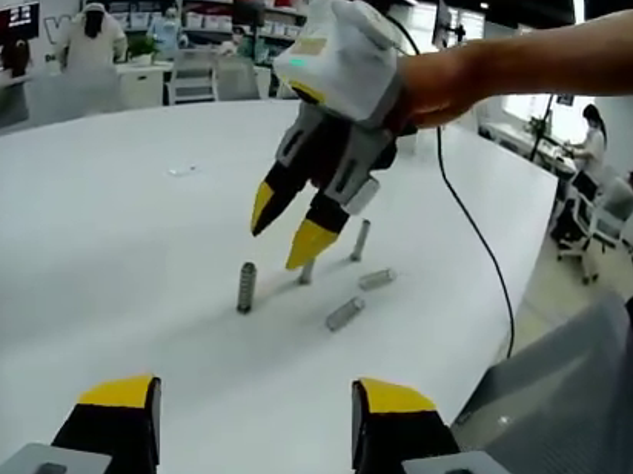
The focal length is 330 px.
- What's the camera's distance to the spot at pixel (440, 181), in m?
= 0.816
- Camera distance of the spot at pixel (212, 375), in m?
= 0.251
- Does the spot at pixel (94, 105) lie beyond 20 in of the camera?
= yep
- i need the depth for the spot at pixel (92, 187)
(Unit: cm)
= 46.4
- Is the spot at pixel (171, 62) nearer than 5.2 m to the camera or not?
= yep
